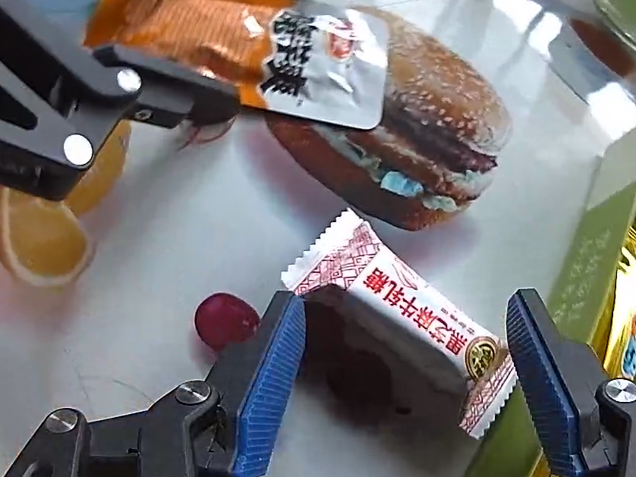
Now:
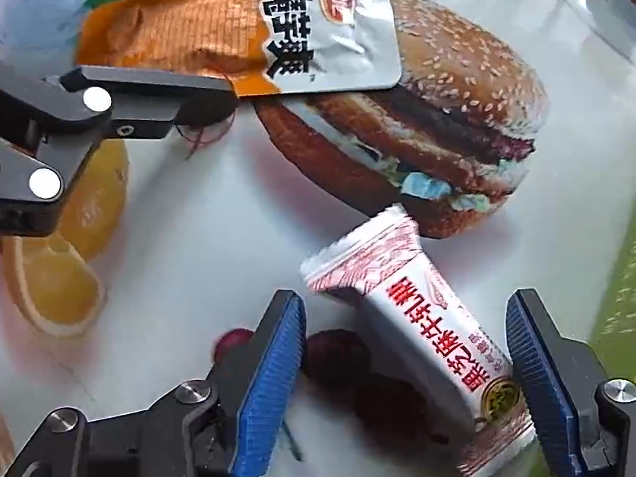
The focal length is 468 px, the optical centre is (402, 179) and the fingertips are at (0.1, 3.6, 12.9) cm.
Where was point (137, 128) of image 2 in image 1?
[154, 115]
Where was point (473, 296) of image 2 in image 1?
[441, 283]
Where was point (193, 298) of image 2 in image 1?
[182, 263]
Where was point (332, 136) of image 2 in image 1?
[324, 132]
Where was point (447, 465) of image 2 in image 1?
[411, 435]
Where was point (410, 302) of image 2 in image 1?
[386, 289]
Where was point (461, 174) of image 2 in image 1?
[433, 178]
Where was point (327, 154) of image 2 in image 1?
[318, 146]
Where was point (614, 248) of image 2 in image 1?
[561, 251]
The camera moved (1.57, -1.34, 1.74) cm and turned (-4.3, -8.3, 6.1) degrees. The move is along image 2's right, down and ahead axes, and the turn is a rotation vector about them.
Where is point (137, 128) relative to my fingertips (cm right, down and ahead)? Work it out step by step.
Match in image 1: (154, 115)
Lens distortion: significant, but it mostly cancels in the depth
Corrected for the turn = (154, 115) rotated by (4.3, 8.3, -6.1) degrees = (226, 106)
Disparity in x = 226 − 137 = 89 px
Pixels from centre = 226 − 402 = -176 px
Depth = (focal length × move right − pixels from centre × move ahead) ÷ disparity = (468 × 1.57 − (-176) × 1.74) ÷ 89 = (734.76 − (-306.24)) ÷ 89 = 1041 ÷ 89 = 11.7 cm
Right of the camera ≈ -7.5 cm
Down from the camera ≈ -1.5 cm
Offset = (right, down, depth) − fingertips = (-7.5, -1.5, 11.7) − (0.1, 3.6, 12.9) = (-7.6, -5.1, -1.2) cm
Would the fingertips close on that exact spot? no
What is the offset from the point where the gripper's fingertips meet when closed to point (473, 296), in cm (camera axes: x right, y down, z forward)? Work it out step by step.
Match in image 1: (441, 283)
Lens distortion: small
Corrected for the turn = (441, 283) rotated by (4.3, 8.3, -6.1) degrees = (519, 240)
Disparity in y = 240 − 296 = -56 px
Pixels from centre = 240 − 179 = 61 px
Depth = (focal length × move down − pixels from centre × move ahead) ÷ disparity = (468 × (-1.34) − 61 × 1.74) ÷ (-56) = (-627.12 − 106.14) ÷ (-56) = -733.26 ÷ (-56) = 13.1 cm
Right of the camera ≈ 2.1 cm
Down from the camera ≈ 3.4 cm
Offset = (right, down, depth) − fingertips = (2.1, 3.4, 13.1) − (0.1, 3.6, 12.9) = (2.0, -0.2, 0.2) cm
Would the fingertips close on that exact spot? yes
